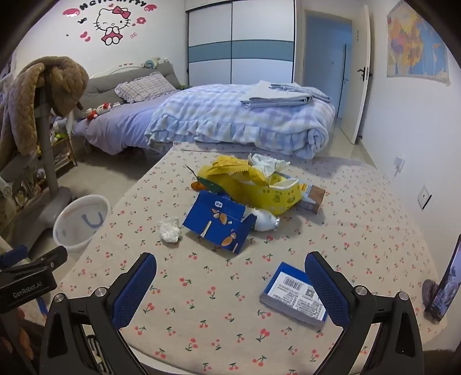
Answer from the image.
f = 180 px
Prompt: Suppose the crumpled tissue seen at (170, 229) is dragged straight away from the white bottle seen at (265, 220). Which way does it move in the camera's view, left or right?
Response: Left

Prompt: Which would need a bigger patch of clear table to be put down, the blue carton seen at (220, 223) or the crumpled tissue seen at (170, 229)?
Response: The blue carton

Prompt: If you tore the picture into two strips with a vertical tear separating the crumpled tissue seen at (170, 229) from the white bottle seen at (265, 220), which strip would the white bottle seen at (265, 220) be on, the left or right strip?
Response: Right

